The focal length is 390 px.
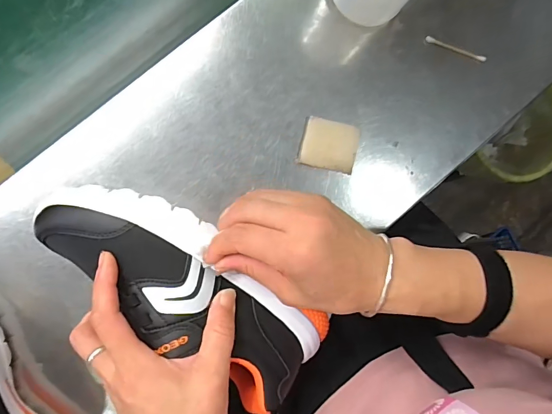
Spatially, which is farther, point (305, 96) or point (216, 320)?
point (305, 96)

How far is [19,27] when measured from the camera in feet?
1.241

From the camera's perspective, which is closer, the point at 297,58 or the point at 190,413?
the point at 190,413

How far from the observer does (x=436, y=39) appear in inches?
16.04

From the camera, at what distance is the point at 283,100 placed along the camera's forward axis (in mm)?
383

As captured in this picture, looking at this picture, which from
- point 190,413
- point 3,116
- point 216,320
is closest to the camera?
point 190,413

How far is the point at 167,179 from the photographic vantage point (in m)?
0.372

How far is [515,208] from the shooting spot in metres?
1.294

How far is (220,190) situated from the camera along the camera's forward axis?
0.379m

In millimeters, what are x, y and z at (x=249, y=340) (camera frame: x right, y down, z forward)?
(-19, 99, 293)

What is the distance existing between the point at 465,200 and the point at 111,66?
1.151 meters

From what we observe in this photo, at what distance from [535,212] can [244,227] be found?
4.553ft

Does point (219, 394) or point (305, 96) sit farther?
point (305, 96)

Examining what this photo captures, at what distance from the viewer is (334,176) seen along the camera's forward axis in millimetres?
389

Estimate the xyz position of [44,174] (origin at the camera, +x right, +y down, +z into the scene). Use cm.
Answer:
(-21.4, -3.0, 36.3)

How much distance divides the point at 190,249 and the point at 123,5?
0.870 feet

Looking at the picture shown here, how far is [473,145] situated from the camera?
417mm

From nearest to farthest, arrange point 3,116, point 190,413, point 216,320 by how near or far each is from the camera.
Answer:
point 190,413 → point 216,320 → point 3,116

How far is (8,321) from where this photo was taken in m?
0.373

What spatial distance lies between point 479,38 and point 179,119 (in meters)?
0.323

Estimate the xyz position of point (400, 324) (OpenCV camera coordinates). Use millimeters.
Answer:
(126, 118, 398)

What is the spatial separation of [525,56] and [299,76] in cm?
24.8

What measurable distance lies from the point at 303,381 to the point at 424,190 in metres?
0.231
